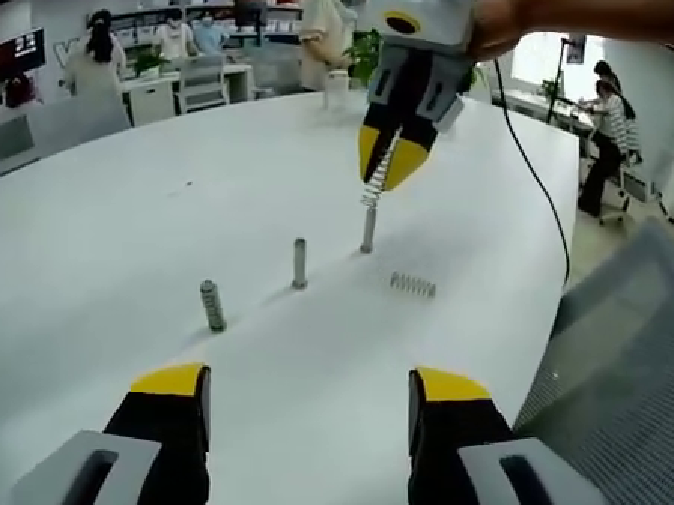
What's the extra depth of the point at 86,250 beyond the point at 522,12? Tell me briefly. Close to 15.5 cm.
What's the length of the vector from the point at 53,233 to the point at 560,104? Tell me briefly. About 395.8 cm, straight-line.
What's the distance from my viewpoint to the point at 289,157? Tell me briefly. 64.9 cm from the camera.
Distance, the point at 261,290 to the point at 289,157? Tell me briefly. About 40.1 cm, straight-line.
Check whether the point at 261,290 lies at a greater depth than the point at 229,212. No.
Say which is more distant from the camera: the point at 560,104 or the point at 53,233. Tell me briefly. That would be the point at 560,104.
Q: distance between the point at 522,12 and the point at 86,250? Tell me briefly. The distance is about 59.9 cm.
